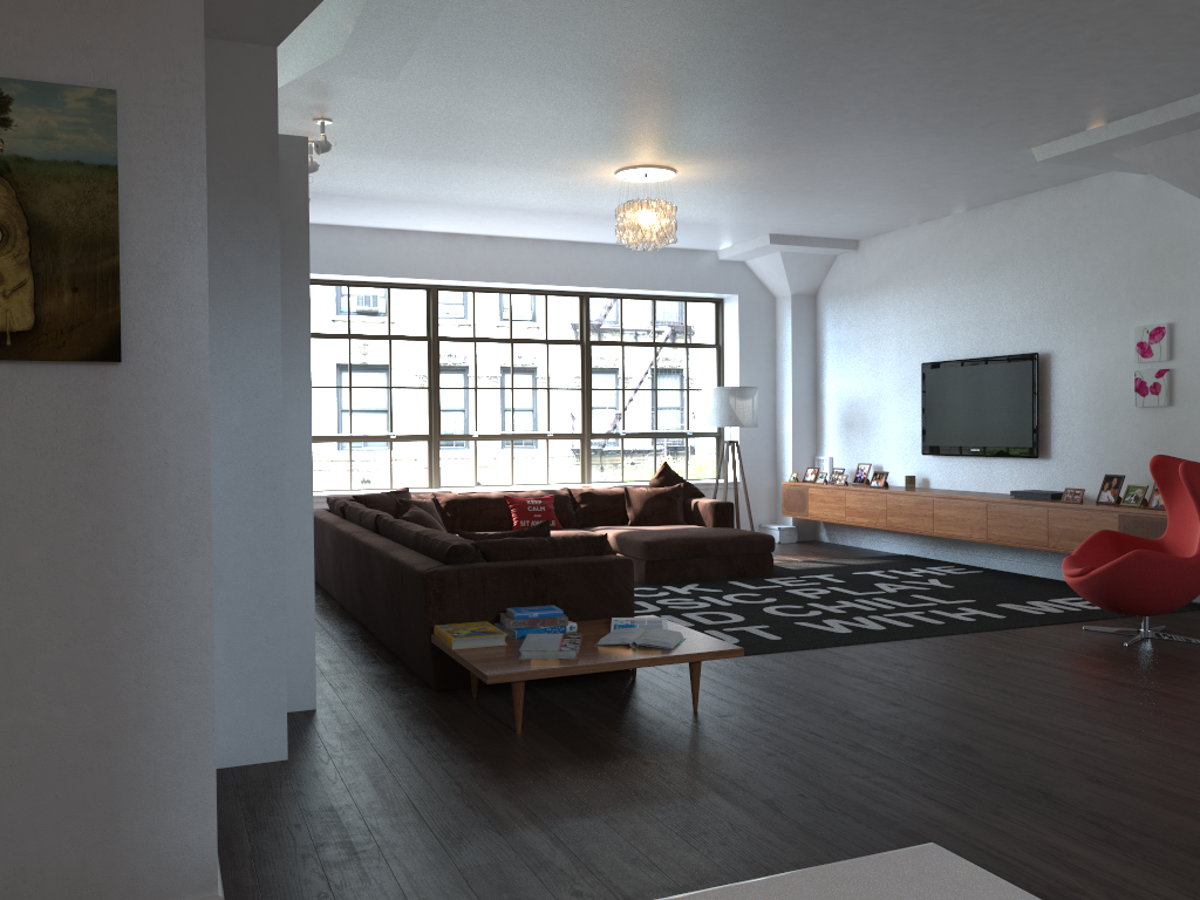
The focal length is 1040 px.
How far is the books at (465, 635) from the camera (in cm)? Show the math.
Opposite edges: (435, 636), (505, 632)
Physical size ≈ 30.1 cm
Size in pixels = sqrt((505 - 435)^2 + (636 - 632)^2) = 70 px
Distance = focal length * physical size / size in pixels = 1040 * 30.1 / 70 = 447.2 cm
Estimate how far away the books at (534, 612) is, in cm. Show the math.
Opposite edges: (506, 613), (562, 611)
Physical size ≈ 25.5 cm
Size in pixels = sqrt((562 - 506)^2 + (613 - 611)^2) = 56 px
Distance = focal length * physical size / size in pixels = 1040 * 25.5 / 56 = 473.6 cm
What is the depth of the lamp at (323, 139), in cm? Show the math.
Opposite edges: (323, 116), (323, 154)
Physical size ≈ 22.0 cm
Size in pixels = 154 - 116 = 38 px
Distance = focal length * physical size / size in pixels = 1040 * 22.0 / 38 = 602.1 cm
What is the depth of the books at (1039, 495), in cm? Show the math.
Opposite edges: (1010, 493), (1062, 496)
Physical size ≈ 39.9 cm
Size in pixels = sqrt((1062 - 1010)^2 + (496 - 493)^2) = 52 px
Distance = focal length * physical size / size in pixels = 1040 * 39.9 / 52 = 798.0 cm
